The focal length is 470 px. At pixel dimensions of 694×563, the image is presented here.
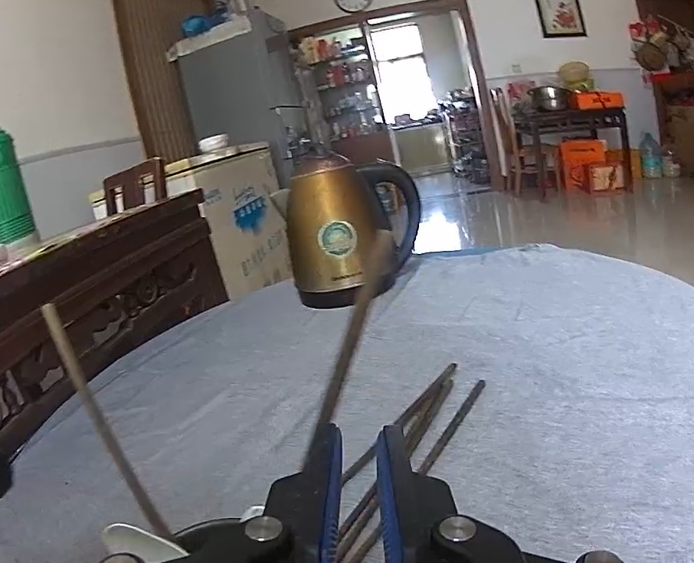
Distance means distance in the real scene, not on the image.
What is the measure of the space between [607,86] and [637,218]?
2011 millimetres

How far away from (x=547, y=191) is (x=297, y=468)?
4226mm

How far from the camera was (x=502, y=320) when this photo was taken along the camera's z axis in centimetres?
53.4

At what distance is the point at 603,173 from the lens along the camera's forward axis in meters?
3.646

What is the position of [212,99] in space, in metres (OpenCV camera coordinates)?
(-0.904, -1.243, 2.923)

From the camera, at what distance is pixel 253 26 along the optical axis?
2715mm

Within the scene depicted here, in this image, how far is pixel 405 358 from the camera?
0.502 meters

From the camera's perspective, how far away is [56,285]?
2.008ft

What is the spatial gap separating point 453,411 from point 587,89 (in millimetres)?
4420

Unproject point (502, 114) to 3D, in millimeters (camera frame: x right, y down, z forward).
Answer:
(1507, -1652, 4219)

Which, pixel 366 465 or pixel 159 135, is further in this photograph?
pixel 159 135

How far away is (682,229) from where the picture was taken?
2.453m

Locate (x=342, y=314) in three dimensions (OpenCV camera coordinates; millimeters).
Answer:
(-7, 47, 666)

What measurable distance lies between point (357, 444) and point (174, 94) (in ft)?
10.188

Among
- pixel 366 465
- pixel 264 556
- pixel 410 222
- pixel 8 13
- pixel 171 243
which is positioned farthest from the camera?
pixel 8 13

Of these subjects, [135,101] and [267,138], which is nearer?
[135,101]

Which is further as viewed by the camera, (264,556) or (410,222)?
(410,222)

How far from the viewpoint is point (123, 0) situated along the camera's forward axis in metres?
2.322

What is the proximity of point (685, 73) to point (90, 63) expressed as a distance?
5.247 metres

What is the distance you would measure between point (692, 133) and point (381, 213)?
4624 millimetres

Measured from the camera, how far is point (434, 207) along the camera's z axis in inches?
165.54

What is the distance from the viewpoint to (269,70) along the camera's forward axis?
284.5cm

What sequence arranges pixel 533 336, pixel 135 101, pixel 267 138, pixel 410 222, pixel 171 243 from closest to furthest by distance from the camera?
pixel 533 336 → pixel 410 222 → pixel 171 243 → pixel 135 101 → pixel 267 138
